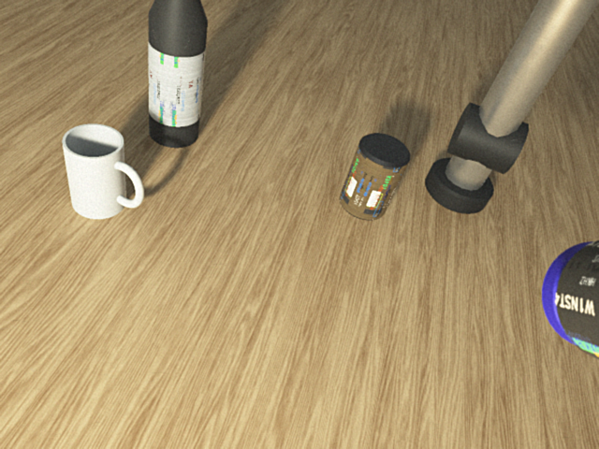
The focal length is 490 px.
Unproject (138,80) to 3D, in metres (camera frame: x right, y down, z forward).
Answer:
(-0.279, -0.250, 0.852)

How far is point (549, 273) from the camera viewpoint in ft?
0.85

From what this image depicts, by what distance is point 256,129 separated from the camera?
82.7cm

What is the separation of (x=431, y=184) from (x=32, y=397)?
612 mm

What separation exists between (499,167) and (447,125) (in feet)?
0.89

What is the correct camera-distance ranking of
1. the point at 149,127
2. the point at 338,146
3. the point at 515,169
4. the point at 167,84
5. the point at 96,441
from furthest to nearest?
the point at 515,169
the point at 338,146
the point at 149,127
the point at 167,84
the point at 96,441

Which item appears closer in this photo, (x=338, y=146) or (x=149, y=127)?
(x=149, y=127)

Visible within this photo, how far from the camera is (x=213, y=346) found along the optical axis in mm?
533

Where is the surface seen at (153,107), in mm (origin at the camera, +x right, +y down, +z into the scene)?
(-210, -169, 707)

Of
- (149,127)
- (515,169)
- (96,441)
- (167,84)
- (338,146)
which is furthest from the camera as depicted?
(515,169)

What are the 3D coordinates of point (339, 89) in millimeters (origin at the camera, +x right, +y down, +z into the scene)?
(80, -270, 981)

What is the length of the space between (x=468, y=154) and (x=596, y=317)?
549mm

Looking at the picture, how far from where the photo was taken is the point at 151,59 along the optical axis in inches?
26.02

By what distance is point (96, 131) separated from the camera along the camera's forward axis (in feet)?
1.97

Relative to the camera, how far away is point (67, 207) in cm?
62.4

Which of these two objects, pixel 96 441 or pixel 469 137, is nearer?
pixel 96 441

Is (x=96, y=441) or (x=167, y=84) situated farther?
(x=167, y=84)

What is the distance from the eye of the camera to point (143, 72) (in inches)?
34.38

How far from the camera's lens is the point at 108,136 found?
1.985ft

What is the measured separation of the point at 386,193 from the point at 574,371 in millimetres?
327

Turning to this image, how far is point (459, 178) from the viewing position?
0.77 m

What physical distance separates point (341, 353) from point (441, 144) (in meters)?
0.51

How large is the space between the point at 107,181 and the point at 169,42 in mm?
198
